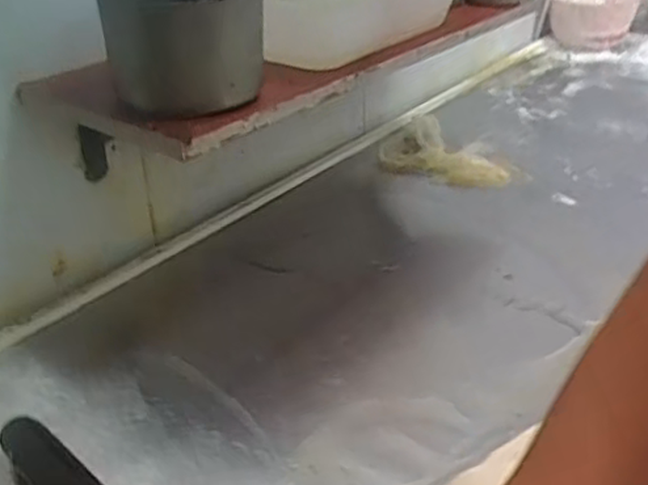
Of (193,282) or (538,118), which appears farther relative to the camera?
(538,118)

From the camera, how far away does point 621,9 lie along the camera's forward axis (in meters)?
1.42

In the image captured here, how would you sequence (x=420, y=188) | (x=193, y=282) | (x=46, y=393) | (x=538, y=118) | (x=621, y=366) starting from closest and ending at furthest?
(x=621, y=366) < (x=46, y=393) < (x=193, y=282) < (x=420, y=188) < (x=538, y=118)

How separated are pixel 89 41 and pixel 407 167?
1.378 ft

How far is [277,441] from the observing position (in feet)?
1.72

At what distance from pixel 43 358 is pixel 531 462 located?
0.42 meters

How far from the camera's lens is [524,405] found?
0.55 meters

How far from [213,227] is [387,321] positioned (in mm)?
271

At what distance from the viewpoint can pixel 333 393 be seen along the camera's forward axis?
57.4 cm

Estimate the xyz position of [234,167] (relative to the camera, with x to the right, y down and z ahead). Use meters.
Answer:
(-0.106, -0.089, 0.864)

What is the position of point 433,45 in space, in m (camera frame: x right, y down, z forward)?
(0.110, -0.199, 0.758)

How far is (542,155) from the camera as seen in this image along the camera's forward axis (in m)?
0.98

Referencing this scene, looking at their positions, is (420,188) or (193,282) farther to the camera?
(420,188)

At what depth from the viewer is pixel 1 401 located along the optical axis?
579 millimetres

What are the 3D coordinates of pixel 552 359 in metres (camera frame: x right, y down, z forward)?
(0.184, 0.095, 0.602)

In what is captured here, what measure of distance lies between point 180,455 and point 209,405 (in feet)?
0.19

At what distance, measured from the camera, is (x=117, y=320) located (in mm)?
662

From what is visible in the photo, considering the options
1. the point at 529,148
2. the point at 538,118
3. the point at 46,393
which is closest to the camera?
the point at 46,393

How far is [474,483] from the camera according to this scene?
18.35 inches

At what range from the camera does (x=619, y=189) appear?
2.913ft

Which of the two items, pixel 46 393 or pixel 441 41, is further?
pixel 441 41

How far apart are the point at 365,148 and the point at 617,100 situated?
449mm

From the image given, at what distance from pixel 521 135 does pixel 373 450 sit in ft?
2.22
